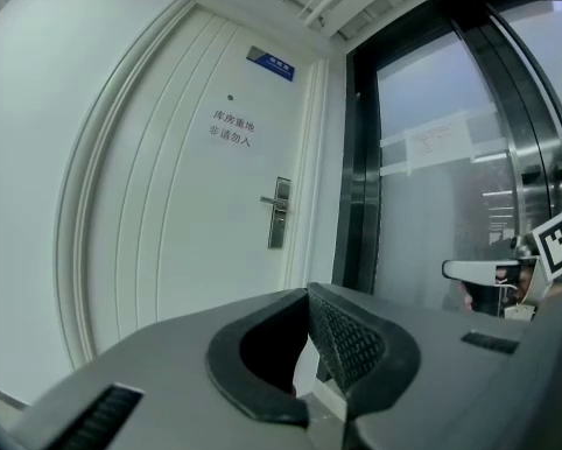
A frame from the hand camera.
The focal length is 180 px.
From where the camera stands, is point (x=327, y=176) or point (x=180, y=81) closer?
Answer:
point (x=180, y=81)
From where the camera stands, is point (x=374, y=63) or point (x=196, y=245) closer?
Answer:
point (x=196, y=245)
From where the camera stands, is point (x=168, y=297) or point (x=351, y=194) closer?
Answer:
point (x=168, y=297)
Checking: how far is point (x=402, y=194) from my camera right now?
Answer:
approx. 78.4 centimeters
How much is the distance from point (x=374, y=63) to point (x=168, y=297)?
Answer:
approx. 199.1 centimeters
